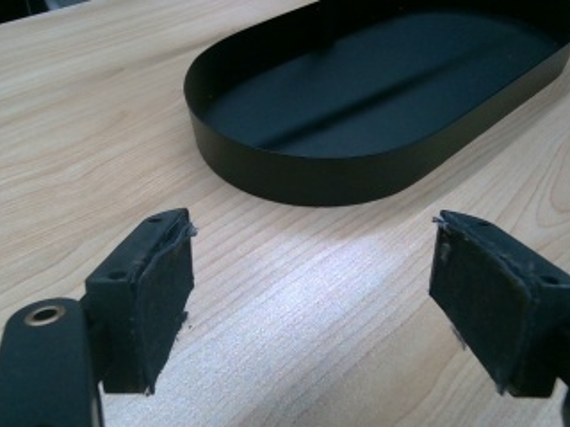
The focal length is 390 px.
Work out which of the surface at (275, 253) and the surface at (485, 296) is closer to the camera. The surface at (485, 296).
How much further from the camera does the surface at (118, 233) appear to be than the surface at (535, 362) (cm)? 11.1 centimeters.
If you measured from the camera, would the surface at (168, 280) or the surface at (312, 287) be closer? The surface at (168, 280).
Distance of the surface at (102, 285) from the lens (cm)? 6.8 centimeters.
